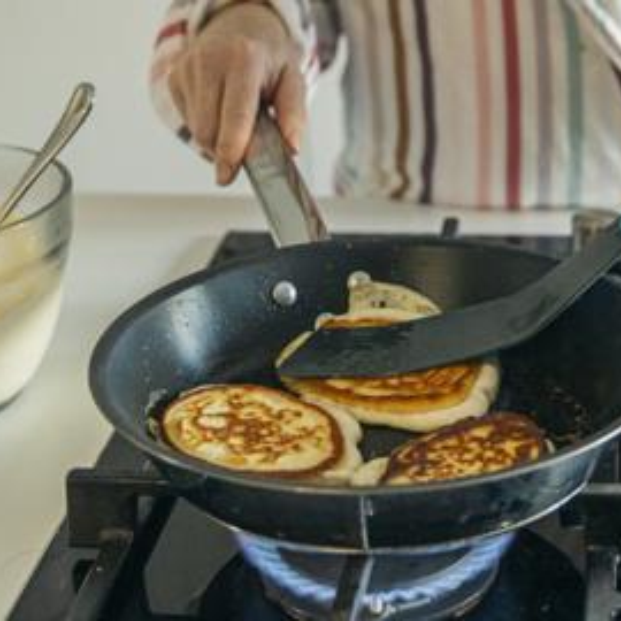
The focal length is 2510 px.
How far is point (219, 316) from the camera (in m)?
1.25
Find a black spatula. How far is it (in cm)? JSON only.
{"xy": [523, 304], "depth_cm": 122.2}
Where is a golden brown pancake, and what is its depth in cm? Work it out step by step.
Pixel: (399, 389)
Endpoints: (281, 357), (493, 399)
Size in pixels = √((493 − 281)² + (399 − 357)²) = 216 px
Real size ≈ 10.4 cm
Depth = focal length × real size / size in pixels = 2510 × 10.4 / 216 = 120.9 cm
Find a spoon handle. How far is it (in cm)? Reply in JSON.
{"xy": [49, 150], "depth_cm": 129.3}
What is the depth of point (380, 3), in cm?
157.2
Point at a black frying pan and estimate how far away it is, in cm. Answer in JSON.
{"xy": [454, 274], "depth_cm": 128.4}
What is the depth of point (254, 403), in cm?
119.7
